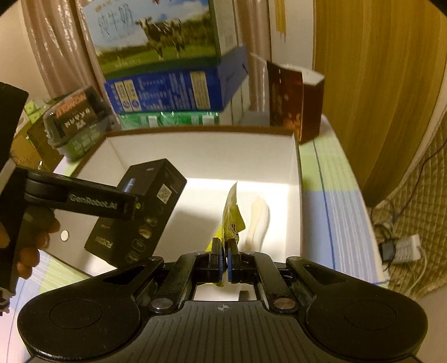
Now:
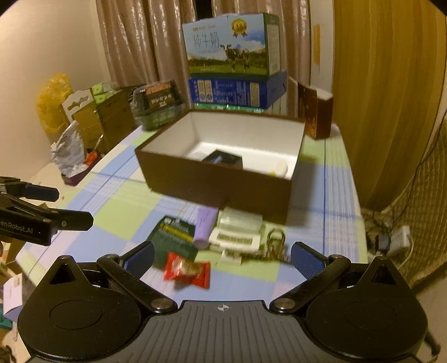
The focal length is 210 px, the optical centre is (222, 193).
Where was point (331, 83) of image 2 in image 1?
[312, 56]
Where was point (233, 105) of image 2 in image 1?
[170, 110]
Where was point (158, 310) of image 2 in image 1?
on the gripper
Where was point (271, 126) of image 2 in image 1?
[233, 144]
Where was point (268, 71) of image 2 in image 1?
[218, 49]
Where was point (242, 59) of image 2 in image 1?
[172, 36]
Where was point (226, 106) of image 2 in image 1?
[161, 114]
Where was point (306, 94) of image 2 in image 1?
[283, 78]
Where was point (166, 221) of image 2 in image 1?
hidden
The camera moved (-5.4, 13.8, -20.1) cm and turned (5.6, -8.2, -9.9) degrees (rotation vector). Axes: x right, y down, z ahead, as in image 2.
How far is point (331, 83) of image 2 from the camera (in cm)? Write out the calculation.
In image 1: (312, 56)
Lens distortion: too large to triangulate
Estimated depth ≈ 59.6 cm
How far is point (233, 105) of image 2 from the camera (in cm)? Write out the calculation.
In image 1: (170, 110)
Lens distortion: too large to triangulate
Estimated depth ≈ 61.1 cm
